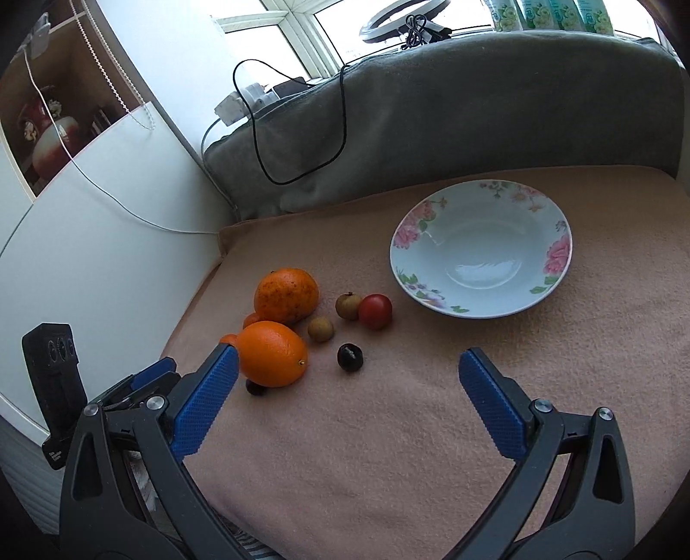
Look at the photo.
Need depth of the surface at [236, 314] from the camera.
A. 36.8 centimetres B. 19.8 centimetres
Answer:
A
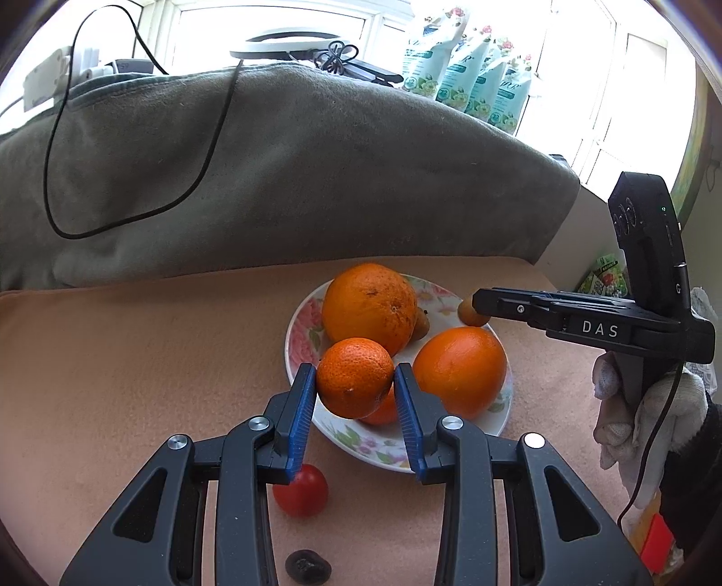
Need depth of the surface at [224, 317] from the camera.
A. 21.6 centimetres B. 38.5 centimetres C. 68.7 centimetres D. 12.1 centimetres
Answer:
A
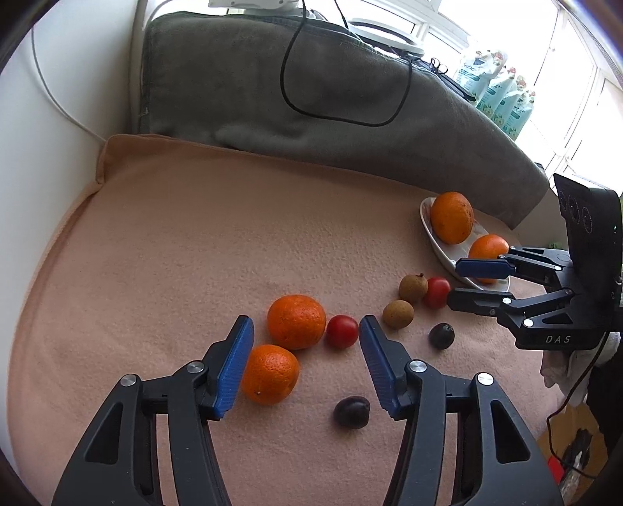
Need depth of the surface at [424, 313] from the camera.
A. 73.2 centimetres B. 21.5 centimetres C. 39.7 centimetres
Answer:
B
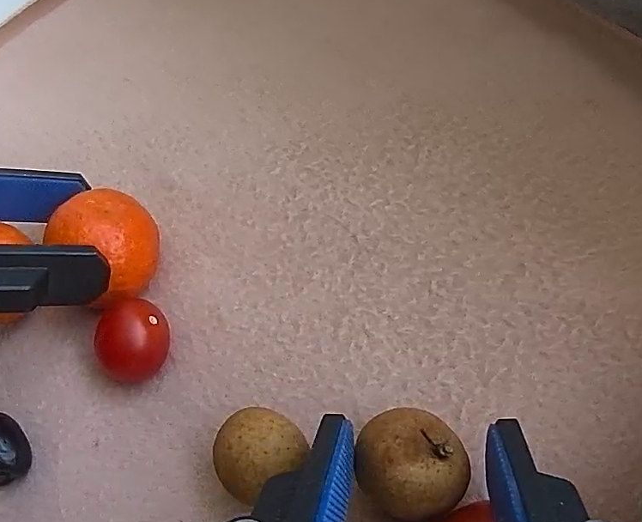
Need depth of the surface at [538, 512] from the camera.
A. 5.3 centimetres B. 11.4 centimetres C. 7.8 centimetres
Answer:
C
